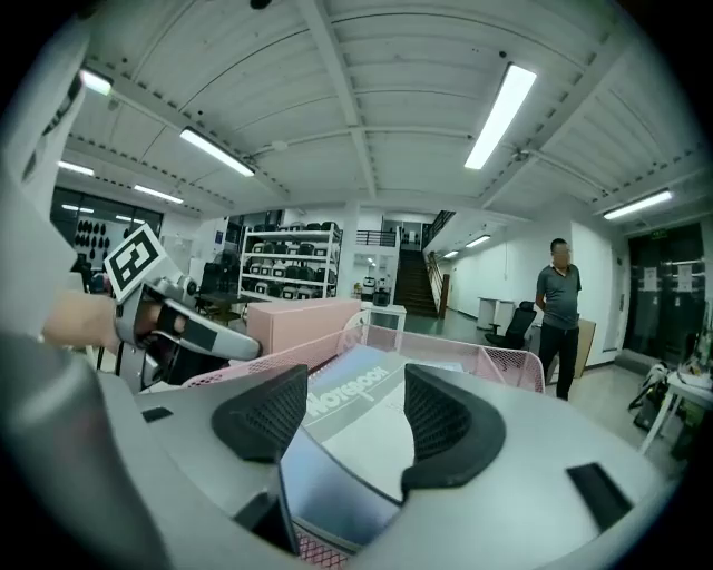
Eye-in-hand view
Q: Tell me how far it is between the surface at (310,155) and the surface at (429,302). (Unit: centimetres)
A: 433
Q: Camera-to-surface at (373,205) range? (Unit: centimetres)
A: 313
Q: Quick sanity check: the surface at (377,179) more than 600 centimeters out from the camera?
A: Nope
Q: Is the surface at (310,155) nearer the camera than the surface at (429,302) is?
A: Yep
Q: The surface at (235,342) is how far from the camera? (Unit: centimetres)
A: 15
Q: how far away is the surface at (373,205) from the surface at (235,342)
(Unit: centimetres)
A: 341
